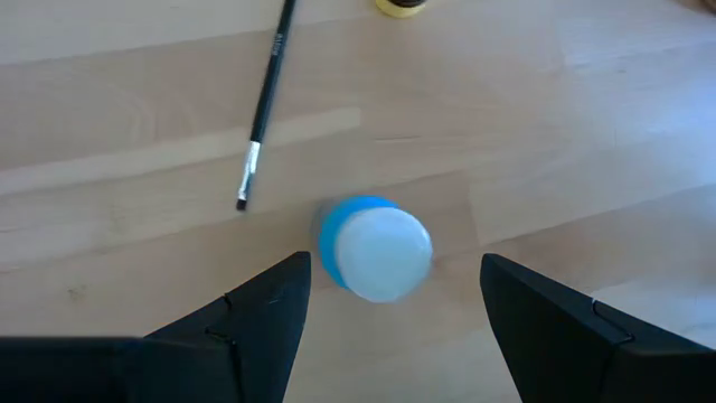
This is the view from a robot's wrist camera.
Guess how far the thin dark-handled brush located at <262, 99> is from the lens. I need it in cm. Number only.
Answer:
18.7
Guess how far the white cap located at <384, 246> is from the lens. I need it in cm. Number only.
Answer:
10.1
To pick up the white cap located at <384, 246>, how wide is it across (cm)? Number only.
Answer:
2.7
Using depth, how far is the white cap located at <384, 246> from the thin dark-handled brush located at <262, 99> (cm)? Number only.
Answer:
12.3
